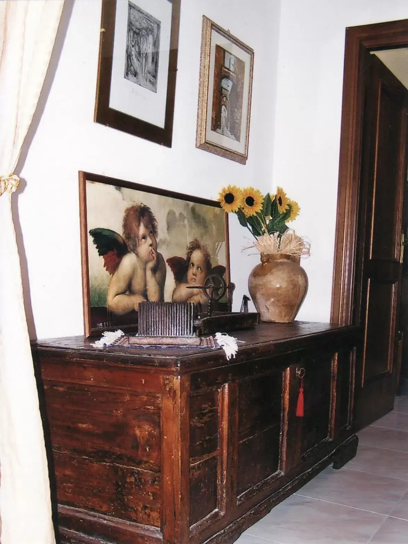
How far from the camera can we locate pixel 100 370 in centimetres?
161

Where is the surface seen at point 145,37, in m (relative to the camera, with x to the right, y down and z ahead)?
(-0.23, -0.93, 2.20)

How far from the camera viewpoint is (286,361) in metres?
2.10

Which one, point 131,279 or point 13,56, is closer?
point 13,56

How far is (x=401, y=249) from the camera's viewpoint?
4.14 m

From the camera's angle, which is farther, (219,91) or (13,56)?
(219,91)

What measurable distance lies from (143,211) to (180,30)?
857 millimetres

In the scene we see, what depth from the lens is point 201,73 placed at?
2586mm

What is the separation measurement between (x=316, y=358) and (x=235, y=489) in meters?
0.76

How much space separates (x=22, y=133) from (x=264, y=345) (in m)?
1.02

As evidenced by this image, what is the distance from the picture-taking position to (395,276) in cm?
393

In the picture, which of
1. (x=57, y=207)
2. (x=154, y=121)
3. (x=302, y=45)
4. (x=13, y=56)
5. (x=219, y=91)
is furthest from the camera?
(x=302, y=45)

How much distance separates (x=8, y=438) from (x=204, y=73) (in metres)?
1.86

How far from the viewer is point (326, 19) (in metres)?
3.22

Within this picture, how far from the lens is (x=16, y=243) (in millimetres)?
1569

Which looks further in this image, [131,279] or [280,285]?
[280,285]

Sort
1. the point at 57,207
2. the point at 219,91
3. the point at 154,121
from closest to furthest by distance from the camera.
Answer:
the point at 57,207, the point at 154,121, the point at 219,91

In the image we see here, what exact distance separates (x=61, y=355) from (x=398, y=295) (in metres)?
2.99

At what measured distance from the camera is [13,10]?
1.44m

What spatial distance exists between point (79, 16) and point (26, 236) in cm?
80

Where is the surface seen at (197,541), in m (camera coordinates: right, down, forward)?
(-0.02, 0.79, 1.62)

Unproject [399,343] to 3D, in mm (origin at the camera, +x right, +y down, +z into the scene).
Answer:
(1623, 591, 4590)

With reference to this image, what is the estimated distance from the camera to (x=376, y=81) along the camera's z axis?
341 cm
